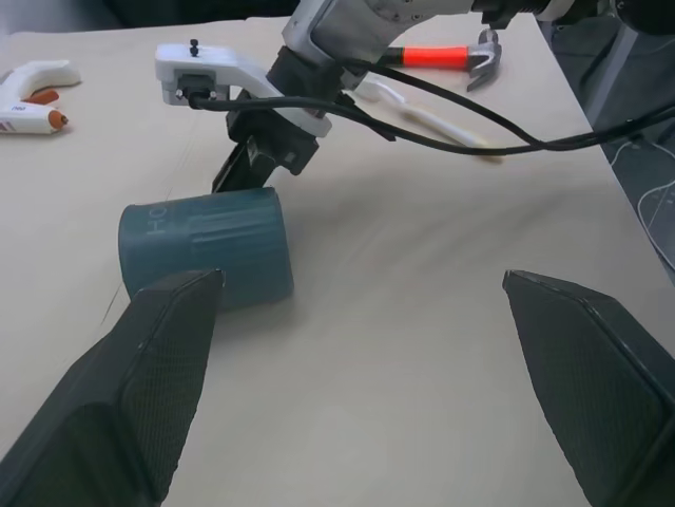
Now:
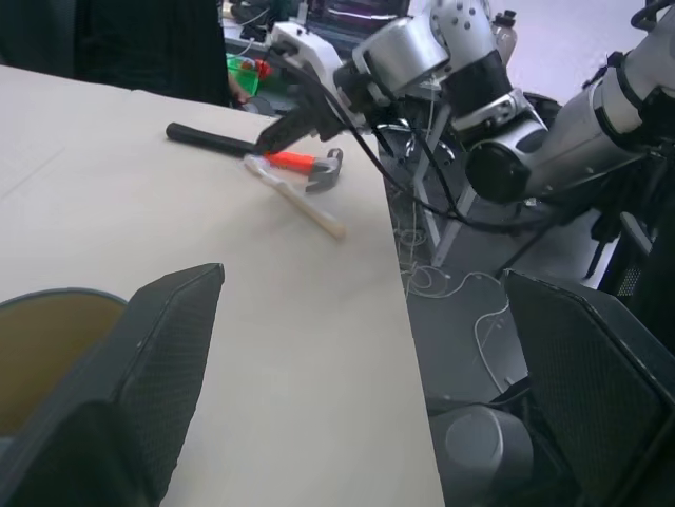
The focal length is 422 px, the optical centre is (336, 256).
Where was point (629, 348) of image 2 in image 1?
on the gripper
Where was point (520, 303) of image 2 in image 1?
on the gripper
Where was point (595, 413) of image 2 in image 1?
on the gripper
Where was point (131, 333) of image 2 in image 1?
on the gripper
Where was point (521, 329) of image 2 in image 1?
on the gripper
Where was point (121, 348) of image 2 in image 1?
on the gripper
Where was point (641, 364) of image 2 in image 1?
on the gripper
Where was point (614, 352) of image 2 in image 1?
on the gripper
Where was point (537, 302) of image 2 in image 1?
on the gripper
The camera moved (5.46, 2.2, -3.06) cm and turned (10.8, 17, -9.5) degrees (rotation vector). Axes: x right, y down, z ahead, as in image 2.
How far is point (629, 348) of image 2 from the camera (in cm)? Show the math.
Same point in image 1: it moves with the camera, so can't triangulate
Estimated depth ≈ 6.5 cm
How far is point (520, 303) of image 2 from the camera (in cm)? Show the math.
Same point in image 1: it moves with the camera, so can't triangulate
Estimated depth ≈ 9.7 cm
